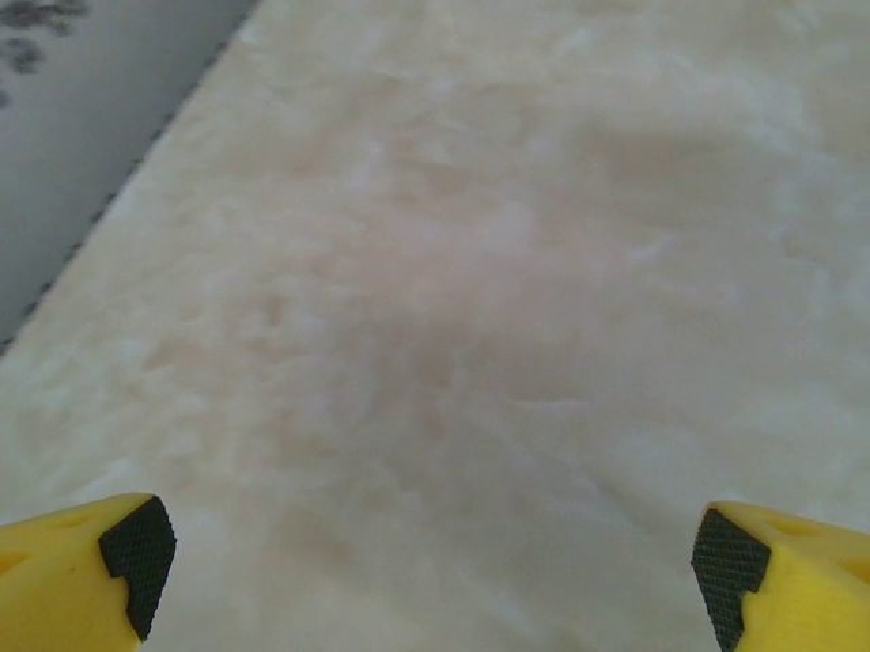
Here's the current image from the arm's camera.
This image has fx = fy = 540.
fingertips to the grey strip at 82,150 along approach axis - 20.1 centimetres
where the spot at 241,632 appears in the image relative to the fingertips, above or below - below
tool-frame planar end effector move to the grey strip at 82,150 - 17.1 centimetres to the left and 3.8 centimetres up
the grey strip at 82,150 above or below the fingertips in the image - above
